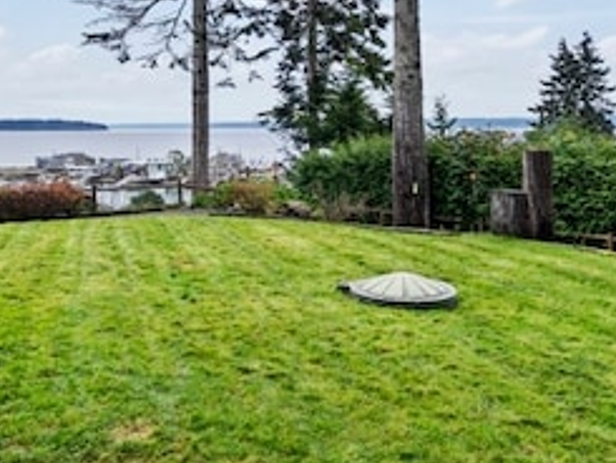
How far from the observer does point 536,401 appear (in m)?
4.32

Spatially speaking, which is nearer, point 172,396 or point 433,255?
point 172,396

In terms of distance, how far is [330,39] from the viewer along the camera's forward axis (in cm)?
1987

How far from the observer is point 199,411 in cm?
401

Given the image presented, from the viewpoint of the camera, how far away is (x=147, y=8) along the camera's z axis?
15798 millimetres

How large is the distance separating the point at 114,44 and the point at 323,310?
1210 cm

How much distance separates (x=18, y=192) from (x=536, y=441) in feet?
37.7

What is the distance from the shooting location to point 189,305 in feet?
19.7

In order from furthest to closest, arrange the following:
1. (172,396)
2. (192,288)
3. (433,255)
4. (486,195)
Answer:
(486,195)
(433,255)
(192,288)
(172,396)

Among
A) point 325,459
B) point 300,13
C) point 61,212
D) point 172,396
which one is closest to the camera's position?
point 325,459

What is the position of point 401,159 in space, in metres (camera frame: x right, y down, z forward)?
(1.36, -1.12, 10.90)

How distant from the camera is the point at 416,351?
5.03 metres

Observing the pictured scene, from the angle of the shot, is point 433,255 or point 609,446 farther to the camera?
point 433,255

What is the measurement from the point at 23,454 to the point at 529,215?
765 cm

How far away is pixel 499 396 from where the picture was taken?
4.36 m

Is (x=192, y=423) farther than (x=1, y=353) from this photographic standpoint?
No

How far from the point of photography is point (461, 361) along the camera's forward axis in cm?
489

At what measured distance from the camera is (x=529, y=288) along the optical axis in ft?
22.4

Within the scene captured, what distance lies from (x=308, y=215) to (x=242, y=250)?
14.8ft

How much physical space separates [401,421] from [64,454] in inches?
66.2

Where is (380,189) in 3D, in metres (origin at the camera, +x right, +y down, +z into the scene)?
(1.20, -0.76, 12.38)

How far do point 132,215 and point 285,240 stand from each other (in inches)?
224

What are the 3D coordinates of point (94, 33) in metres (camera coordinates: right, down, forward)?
(-4.94, -4.56, 15.89)
